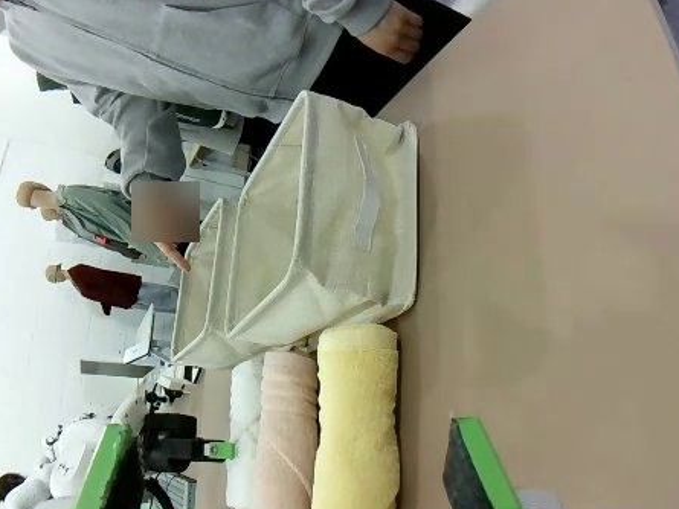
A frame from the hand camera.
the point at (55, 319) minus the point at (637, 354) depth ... 421.7 centimeters
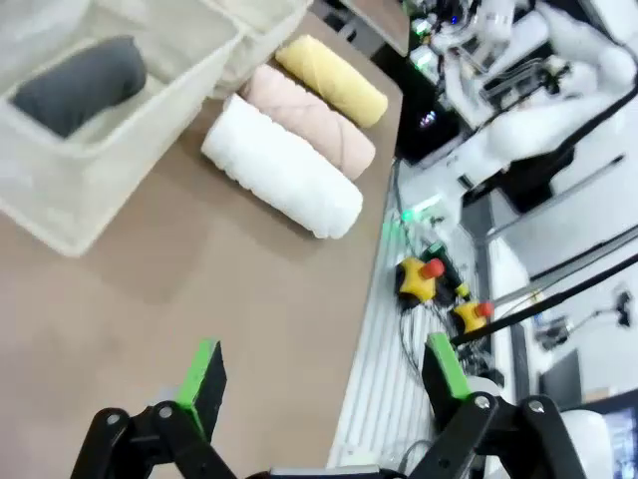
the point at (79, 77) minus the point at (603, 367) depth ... -113.2 centimeters
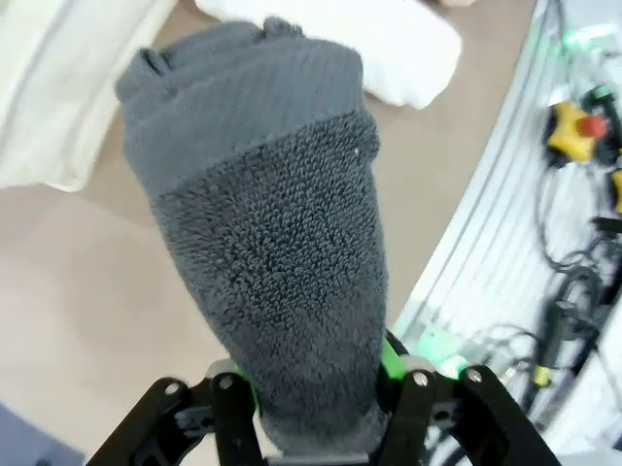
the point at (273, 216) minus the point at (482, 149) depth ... -23.8 centimeters
